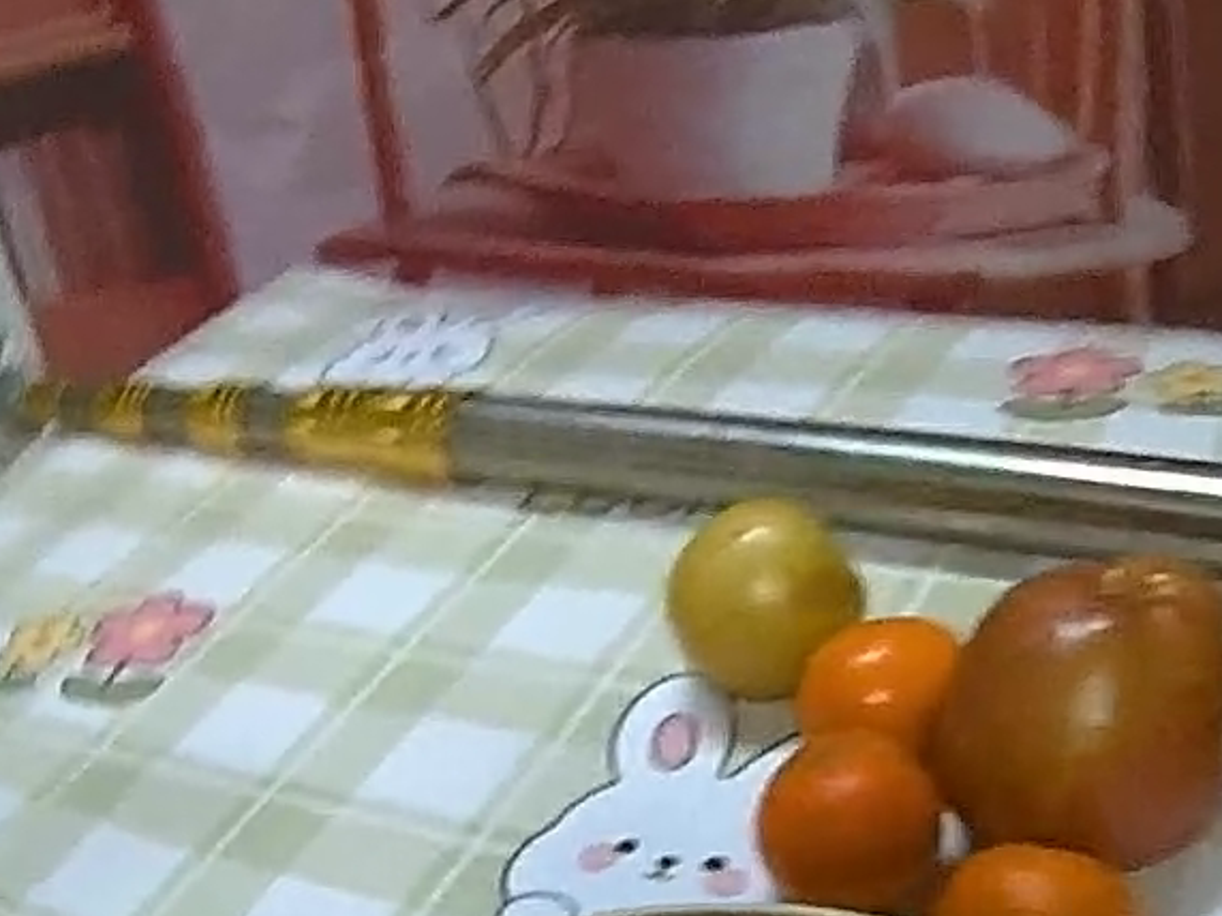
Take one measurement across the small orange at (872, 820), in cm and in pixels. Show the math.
Actual size ≈ 3.6 cm
Opposite edges: (761, 807), (937, 829)
Size in pixels = √((937 - 761)² + (829 - 807)²) = 177 px
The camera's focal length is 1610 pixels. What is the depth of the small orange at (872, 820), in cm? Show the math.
Depth = focal length · actual size / size in pixels = 1610 · 3.6 / 177 = 32.7 cm
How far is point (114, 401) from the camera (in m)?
0.588
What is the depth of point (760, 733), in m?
0.386
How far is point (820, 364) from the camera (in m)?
0.555
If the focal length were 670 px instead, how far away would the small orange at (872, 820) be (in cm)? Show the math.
Depth = focal length · actual size / size in pixels = 670 · 3.6 / 177 = 13.6 cm
